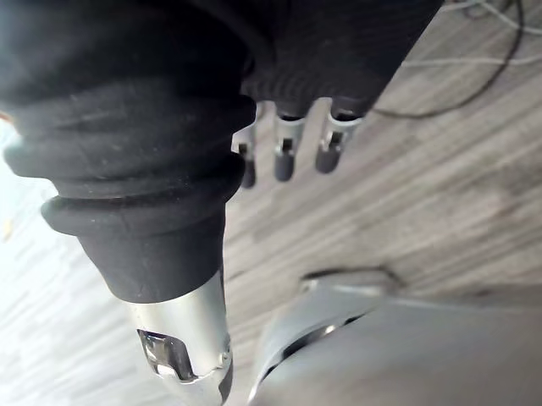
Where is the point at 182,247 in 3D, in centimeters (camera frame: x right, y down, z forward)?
(-2.0, 0.8, 6.1)

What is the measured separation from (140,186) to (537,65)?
0.703 metres

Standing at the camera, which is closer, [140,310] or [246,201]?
[140,310]

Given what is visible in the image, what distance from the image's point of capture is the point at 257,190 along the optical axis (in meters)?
0.683

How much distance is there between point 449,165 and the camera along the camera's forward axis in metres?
0.494

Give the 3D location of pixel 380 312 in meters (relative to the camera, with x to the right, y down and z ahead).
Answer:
(0.093, 0.081, 0.206)

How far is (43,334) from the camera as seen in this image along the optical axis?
3.439 ft

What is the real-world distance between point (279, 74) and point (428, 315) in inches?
7.55

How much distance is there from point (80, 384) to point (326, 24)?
1.247 metres

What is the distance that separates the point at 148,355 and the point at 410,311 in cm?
19.5

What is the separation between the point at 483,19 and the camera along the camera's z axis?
1.636 ft

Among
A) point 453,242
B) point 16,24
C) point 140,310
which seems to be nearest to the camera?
point 16,24

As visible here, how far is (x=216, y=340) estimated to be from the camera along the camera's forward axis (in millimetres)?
77

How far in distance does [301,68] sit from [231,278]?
64.0cm

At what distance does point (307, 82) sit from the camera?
0.273 ft

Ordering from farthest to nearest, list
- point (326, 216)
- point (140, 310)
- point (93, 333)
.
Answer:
1. point (93, 333)
2. point (326, 216)
3. point (140, 310)

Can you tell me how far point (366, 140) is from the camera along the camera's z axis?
0.579 meters

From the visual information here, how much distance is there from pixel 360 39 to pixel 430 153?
0.545m

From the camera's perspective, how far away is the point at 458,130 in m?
0.497

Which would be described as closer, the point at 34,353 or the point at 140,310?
the point at 140,310

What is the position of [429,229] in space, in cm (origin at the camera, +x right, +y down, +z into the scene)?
(31.2, 3.4, 48.7)

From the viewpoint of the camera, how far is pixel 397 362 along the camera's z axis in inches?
5.90

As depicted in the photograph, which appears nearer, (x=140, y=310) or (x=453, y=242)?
(x=140, y=310)
